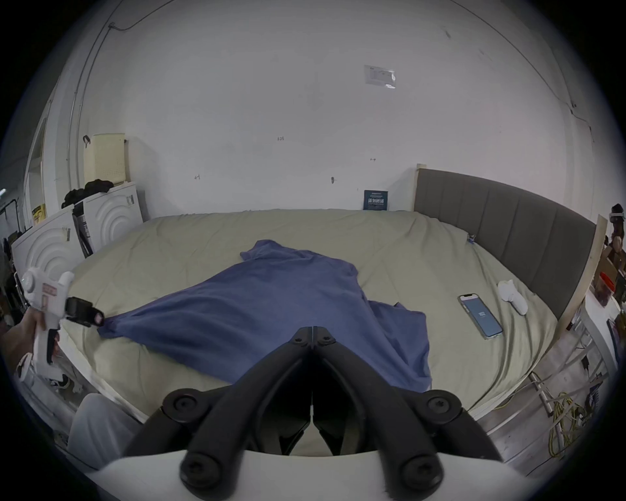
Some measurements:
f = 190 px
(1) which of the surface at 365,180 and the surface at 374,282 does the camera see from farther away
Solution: the surface at 365,180
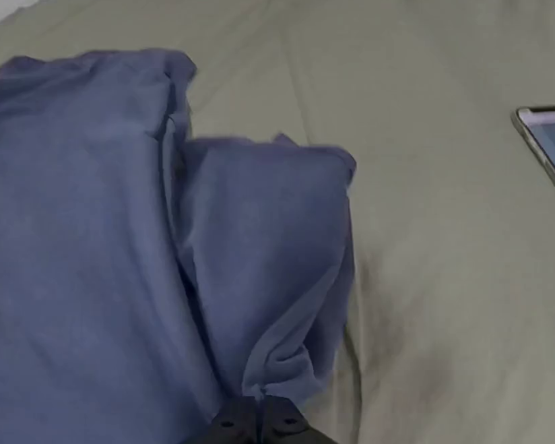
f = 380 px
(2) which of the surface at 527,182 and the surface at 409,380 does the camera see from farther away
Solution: the surface at 527,182
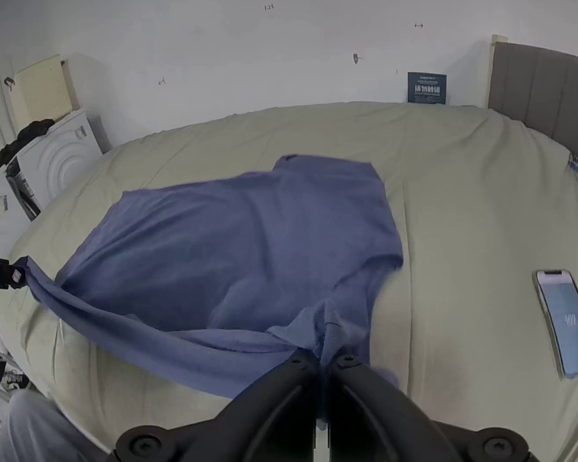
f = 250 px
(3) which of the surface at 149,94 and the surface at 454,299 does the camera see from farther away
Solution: the surface at 149,94
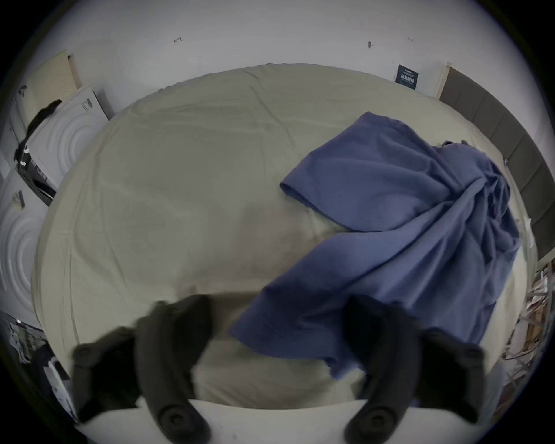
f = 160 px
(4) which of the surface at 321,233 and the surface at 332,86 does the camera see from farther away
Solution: the surface at 332,86
